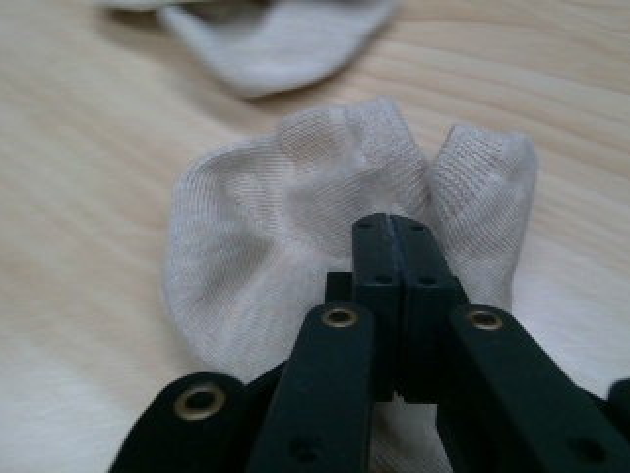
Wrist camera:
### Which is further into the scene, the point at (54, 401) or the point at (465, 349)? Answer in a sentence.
For the point at (54, 401) versus the point at (465, 349), the deeper object is the point at (54, 401).

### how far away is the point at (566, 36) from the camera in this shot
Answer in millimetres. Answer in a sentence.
The point at (566, 36) has a depth from the camera of 149 mm.

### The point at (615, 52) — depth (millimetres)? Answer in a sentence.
The distance between the lens and the point at (615, 52) is 144 mm.

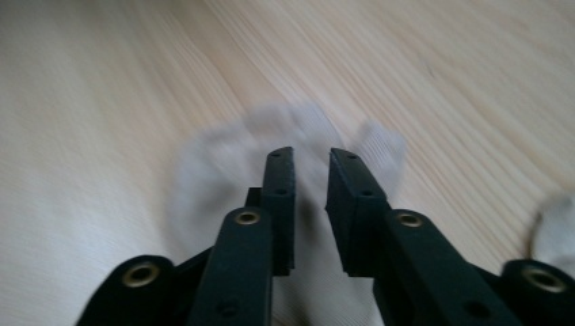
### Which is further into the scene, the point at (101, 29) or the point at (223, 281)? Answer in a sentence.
For the point at (101, 29) versus the point at (223, 281), the deeper object is the point at (101, 29).

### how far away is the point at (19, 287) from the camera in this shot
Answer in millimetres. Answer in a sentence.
The point at (19, 287) has a depth from the camera of 98 mm.

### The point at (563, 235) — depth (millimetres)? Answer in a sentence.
The distance between the lens and the point at (563, 235) is 139 mm.

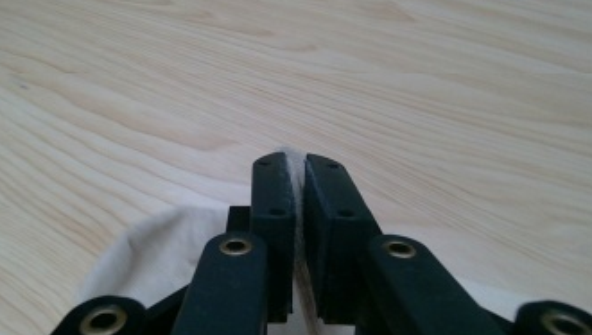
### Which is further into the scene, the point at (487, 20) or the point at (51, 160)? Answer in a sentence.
For the point at (487, 20) versus the point at (51, 160), the deeper object is the point at (487, 20).

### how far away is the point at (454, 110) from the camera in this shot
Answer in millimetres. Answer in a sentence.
The point at (454, 110) has a depth from the camera of 220 mm.

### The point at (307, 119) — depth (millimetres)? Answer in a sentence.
The distance between the lens and the point at (307, 119) is 211 mm.

